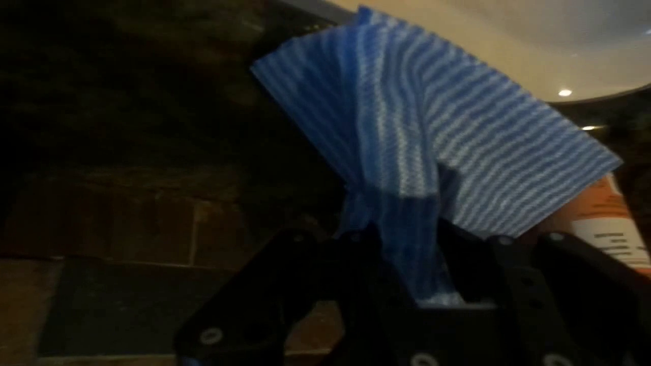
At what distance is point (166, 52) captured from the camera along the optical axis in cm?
14.3

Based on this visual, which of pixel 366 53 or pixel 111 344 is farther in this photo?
pixel 111 344

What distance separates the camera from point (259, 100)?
170mm

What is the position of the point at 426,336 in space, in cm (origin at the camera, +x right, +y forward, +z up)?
(2.0, 7.7, -3.1)

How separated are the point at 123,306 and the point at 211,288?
0.047 meters

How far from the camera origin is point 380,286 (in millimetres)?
93

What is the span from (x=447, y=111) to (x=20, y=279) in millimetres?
214

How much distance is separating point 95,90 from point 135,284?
0.107m

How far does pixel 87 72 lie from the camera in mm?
148

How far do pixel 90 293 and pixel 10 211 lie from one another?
5.8 cm

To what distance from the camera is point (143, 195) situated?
227 millimetres

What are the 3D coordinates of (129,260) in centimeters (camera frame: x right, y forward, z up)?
(-11.1, 20.9, -4.3)

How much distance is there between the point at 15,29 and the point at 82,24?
23 millimetres

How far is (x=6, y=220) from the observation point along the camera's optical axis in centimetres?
19.0

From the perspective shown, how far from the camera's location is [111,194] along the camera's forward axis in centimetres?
21.8

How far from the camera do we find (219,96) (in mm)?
166

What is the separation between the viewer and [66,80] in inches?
5.95

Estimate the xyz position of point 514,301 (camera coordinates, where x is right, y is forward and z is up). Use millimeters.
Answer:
(44, 88, -28)

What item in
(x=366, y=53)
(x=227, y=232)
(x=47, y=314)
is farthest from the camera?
(x=227, y=232)

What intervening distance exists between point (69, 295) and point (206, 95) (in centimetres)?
12.6

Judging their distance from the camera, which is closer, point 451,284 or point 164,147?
point 451,284

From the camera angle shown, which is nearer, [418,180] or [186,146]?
[418,180]

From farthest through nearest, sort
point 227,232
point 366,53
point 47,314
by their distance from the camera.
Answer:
point 227,232 > point 47,314 > point 366,53
